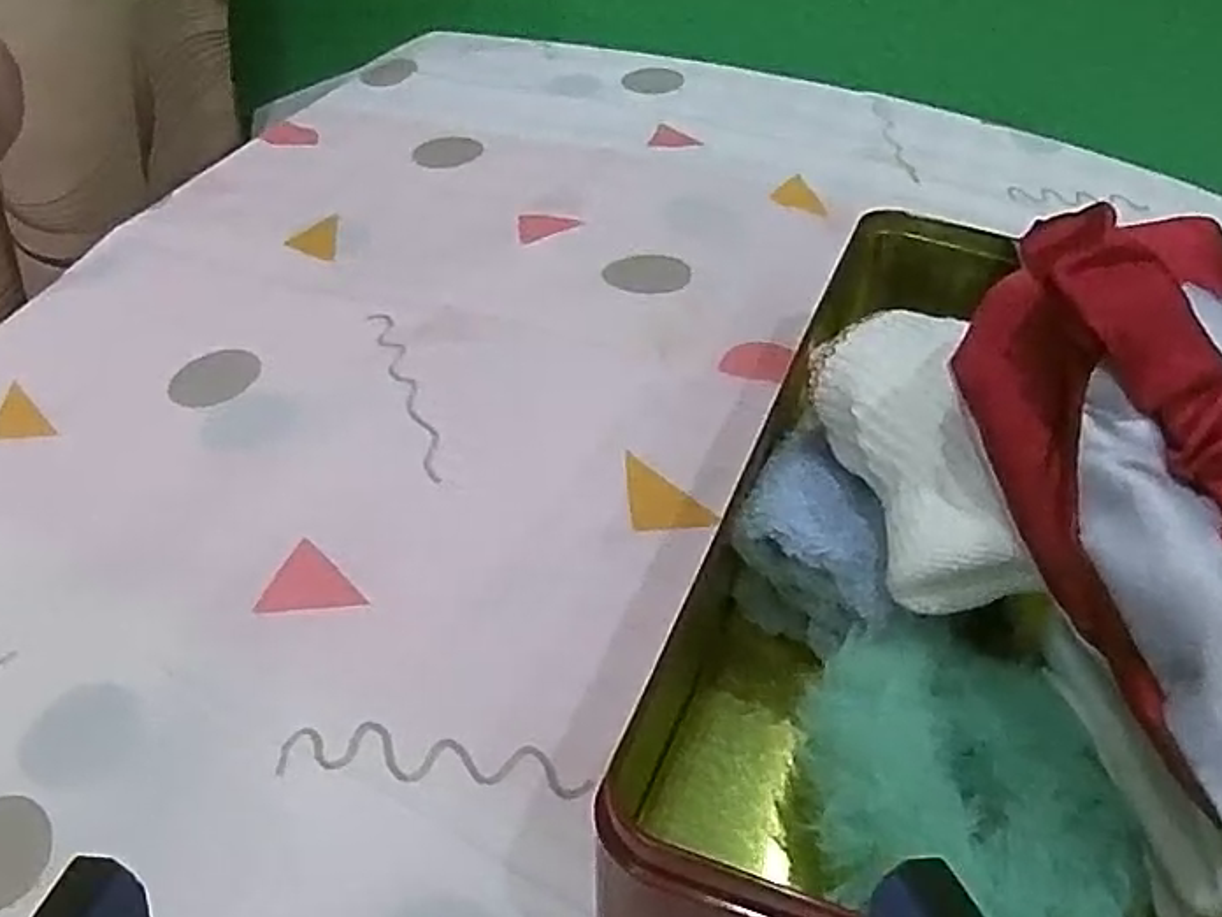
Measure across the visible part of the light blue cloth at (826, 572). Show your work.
Actual span ≈ 4.0 cm
Opposite edges: (752, 488), (871, 624)
Span in the image = √((871 - 752)² + (624 - 488)²) = 181 px
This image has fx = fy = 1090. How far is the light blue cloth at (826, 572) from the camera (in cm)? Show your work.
Depth = focal length · actual span / span in the image = 1090 · 4.0 / 181 = 24.1 cm
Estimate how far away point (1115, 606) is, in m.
0.165
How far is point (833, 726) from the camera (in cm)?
20.8
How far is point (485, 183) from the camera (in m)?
0.430
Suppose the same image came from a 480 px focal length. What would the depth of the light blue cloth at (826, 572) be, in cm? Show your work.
Depth = focal length · actual span / span in the image = 480 · 4.0 / 181 = 10.6 cm
